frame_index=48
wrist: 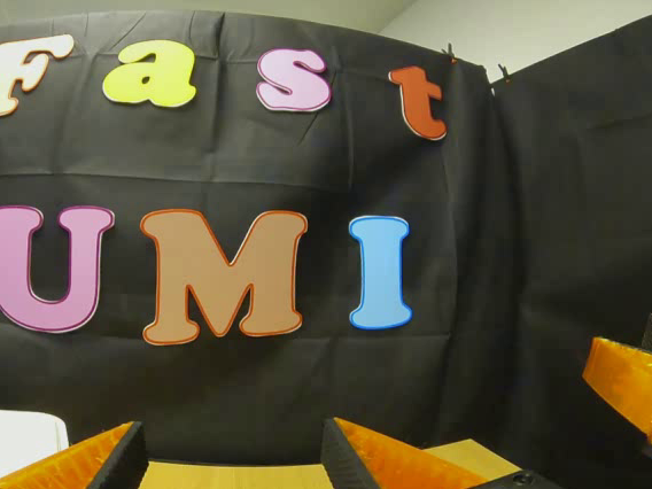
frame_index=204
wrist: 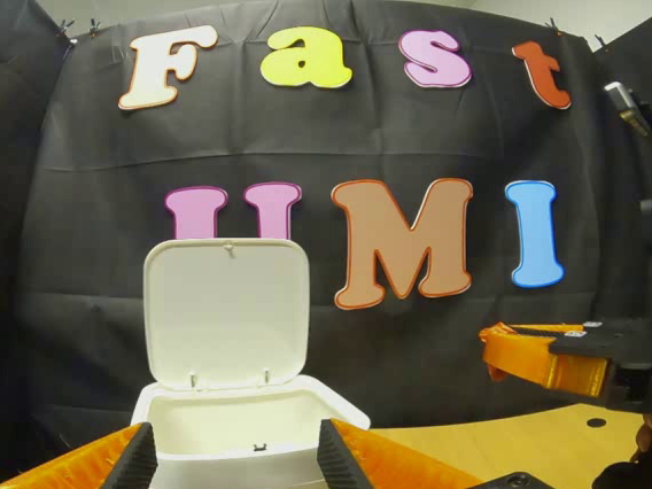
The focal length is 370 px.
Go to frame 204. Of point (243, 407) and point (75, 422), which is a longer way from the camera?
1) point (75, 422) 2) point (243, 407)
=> 1) point (75, 422)
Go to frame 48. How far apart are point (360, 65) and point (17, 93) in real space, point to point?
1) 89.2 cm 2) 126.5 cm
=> 1) 89.2 cm
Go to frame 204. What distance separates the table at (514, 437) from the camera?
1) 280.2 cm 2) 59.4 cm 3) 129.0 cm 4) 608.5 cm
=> 2) 59.4 cm
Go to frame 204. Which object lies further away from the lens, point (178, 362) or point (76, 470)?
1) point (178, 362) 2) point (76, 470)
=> 1) point (178, 362)
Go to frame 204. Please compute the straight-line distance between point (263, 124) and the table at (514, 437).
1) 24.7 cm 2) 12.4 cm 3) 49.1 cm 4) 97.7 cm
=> 4) 97.7 cm
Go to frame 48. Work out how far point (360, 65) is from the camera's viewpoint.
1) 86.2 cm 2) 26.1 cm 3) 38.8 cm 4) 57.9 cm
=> 1) 86.2 cm
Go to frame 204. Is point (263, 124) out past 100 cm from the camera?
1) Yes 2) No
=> 2) No
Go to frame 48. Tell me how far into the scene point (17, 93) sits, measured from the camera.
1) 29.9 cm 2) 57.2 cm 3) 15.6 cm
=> 2) 57.2 cm
